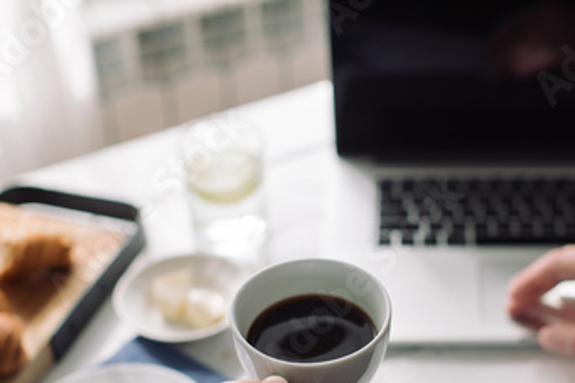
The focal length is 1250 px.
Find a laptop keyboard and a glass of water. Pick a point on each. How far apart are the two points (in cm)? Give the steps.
Laptop keyboard: pixel (535, 211), depth ~ 100.4 cm
Glass of water: pixel (226, 186), depth ~ 98.8 cm
Offset across the image ~ 24.7 cm
Depth offset = 100.4 - 98.8 = 1.6 cm
Straight-line distance = sqrt(offset across the image**2 + depth offset**2) = sqrt(24.7**2 + 1.6**2) = 24.8 cm
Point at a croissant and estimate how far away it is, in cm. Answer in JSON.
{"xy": [21, 248], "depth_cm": 92.6}
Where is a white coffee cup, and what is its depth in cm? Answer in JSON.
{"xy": [314, 375], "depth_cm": 73.2}
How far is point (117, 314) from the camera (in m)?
0.948
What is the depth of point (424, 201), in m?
1.011
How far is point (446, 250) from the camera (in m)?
0.979
